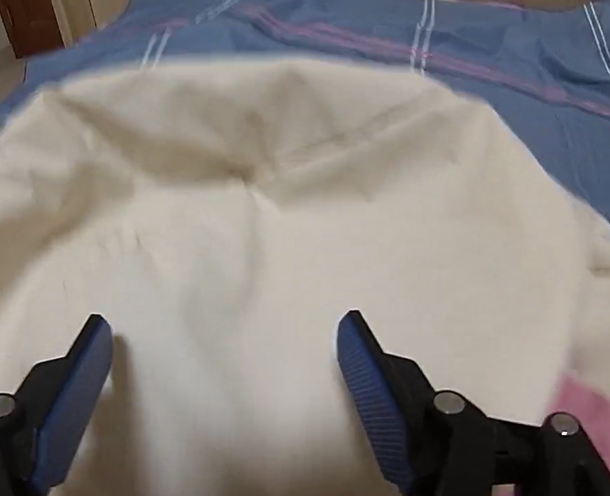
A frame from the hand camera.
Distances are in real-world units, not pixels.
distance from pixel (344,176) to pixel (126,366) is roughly 0.12 metres
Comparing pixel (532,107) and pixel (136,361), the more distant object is pixel (532,107).
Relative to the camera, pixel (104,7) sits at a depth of 0.95 metres.
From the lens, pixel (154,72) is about 0.16 metres away.
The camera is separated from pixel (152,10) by 0.57 metres.
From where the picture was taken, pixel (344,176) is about 0.18 metres away.
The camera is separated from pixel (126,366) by 0.13 metres.
